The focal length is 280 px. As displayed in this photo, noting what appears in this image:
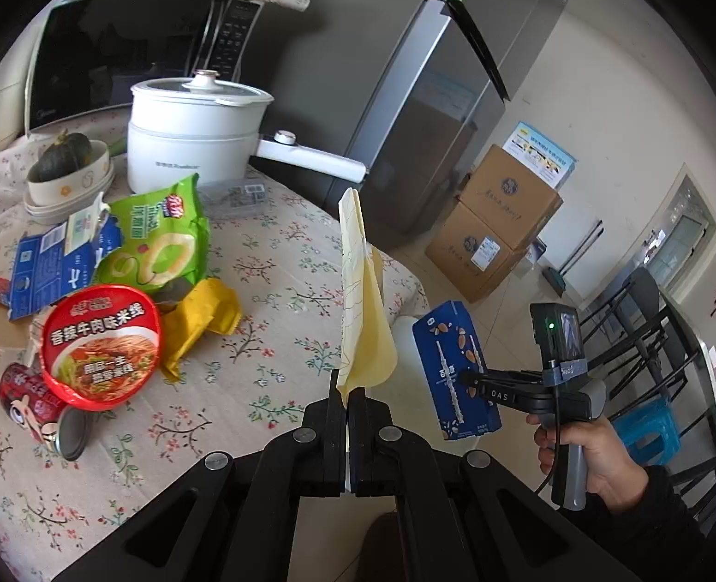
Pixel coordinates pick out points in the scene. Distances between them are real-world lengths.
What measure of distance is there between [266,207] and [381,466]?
1.506 feet

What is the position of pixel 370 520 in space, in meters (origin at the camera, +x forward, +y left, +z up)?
(0.430, -0.030, -0.457)

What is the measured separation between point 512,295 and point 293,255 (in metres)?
1.562

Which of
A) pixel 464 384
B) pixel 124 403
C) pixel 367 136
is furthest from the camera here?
pixel 367 136

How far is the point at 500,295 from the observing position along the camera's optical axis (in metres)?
1.463

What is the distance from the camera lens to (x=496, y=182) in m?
0.989

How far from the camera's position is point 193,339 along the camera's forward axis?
197 mm

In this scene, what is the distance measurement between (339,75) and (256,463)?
2.283 feet

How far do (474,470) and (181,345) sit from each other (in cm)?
21.9

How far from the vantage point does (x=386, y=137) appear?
52.4cm

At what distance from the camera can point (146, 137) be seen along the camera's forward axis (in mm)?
264

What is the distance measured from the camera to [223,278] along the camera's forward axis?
12.18 inches

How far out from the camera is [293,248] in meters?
0.404

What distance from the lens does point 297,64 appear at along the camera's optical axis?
1.765ft

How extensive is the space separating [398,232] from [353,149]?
0.538 metres

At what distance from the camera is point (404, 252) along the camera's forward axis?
4.042 ft

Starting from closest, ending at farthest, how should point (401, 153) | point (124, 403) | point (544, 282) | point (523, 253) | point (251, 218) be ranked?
point (124, 403)
point (251, 218)
point (401, 153)
point (523, 253)
point (544, 282)

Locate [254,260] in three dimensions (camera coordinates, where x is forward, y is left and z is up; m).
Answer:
(0.353, 0.135, 0.041)

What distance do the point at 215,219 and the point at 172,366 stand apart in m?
0.253

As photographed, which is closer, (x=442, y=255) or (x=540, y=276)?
(x=442, y=255)

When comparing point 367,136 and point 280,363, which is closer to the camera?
point 280,363

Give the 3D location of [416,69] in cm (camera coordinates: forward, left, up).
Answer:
(42.6, -12.0, 44.0)

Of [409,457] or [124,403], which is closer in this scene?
[409,457]
